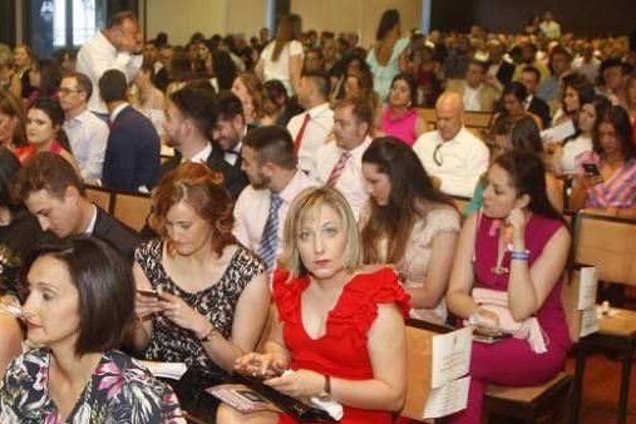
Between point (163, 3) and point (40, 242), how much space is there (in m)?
14.5

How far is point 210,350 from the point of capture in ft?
10.6

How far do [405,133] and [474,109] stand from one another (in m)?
3.24

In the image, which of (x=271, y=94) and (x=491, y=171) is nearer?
(x=491, y=171)

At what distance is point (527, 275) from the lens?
402 cm

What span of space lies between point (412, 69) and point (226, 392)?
32.2ft

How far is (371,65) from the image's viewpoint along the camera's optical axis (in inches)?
436

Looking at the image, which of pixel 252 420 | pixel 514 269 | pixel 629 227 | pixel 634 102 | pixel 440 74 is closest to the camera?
pixel 252 420

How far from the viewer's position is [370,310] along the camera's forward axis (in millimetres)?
3139

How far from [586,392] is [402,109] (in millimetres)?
2592

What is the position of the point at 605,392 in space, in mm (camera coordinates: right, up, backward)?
(1397, -883, -5470)

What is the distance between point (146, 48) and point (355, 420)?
1010cm

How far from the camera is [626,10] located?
23.4m

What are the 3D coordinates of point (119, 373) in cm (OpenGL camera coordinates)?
(-44, -36, -237)

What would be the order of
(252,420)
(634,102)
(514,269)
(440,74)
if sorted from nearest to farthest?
(252,420), (514,269), (634,102), (440,74)

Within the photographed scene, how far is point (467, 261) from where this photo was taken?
4.21 meters

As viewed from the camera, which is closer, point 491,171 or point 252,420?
point 252,420

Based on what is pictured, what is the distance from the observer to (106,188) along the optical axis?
5.27 metres

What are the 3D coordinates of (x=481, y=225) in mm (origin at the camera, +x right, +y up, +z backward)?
(625, -51, -4261)

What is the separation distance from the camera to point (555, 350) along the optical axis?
157 inches

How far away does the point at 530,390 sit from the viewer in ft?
12.8

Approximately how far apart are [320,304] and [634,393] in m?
2.67

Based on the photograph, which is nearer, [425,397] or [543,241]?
[425,397]
